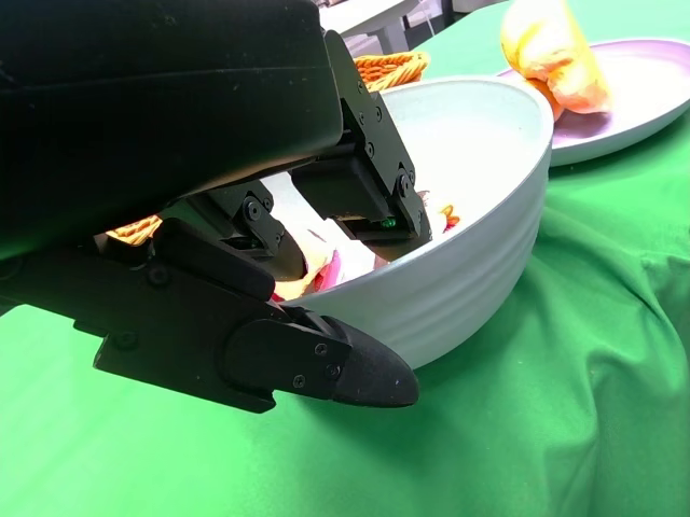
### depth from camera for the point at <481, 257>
The range from the camera to the point at <481, 257> is 163 millimetres.

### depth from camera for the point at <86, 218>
The range from the camera to the point at <86, 218> is 65 millimetres.

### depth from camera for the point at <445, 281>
The range from the camera to the point at <445, 281> is 162 millimetres.

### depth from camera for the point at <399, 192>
The range from the camera to the point at <399, 192> is 160 millimetres.

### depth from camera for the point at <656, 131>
The range from the camera to the point at <656, 131> is 280 millimetres.

